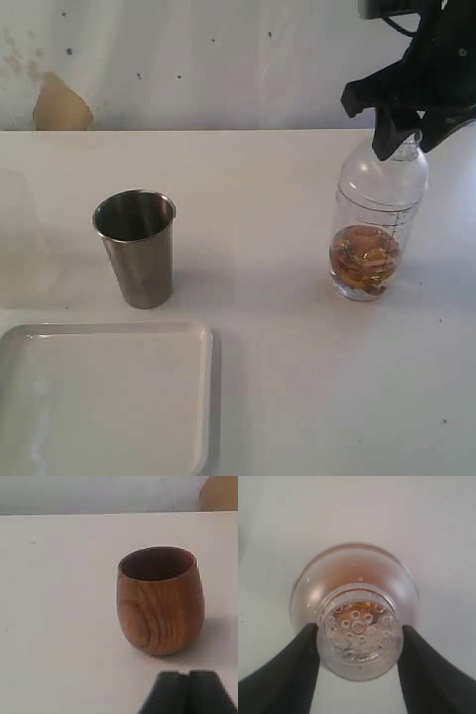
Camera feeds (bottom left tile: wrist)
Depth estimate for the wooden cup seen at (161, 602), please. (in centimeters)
Estimated at 40 cm.
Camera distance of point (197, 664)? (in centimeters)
It's about 42 cm away.
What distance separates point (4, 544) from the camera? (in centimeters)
Looks like 68 cm.
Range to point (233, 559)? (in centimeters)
Depth: 58 cm.
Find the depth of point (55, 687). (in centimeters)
I'd say 43 cm.
